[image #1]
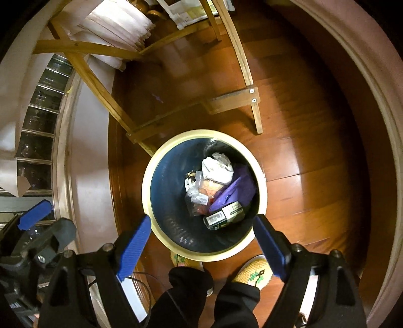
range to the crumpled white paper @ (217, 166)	13.6in
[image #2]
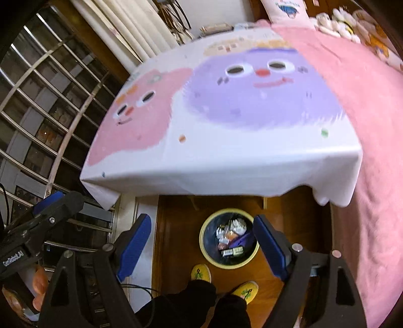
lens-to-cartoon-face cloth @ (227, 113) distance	9.5in
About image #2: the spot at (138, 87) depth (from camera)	17.5in
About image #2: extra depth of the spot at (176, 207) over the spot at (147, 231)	33.0in
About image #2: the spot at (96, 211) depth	23.4in
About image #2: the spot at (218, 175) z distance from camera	9.2in
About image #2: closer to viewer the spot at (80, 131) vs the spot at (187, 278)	the spot at (80, 131)
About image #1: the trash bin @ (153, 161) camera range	11.5in
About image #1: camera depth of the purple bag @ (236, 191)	13.7in
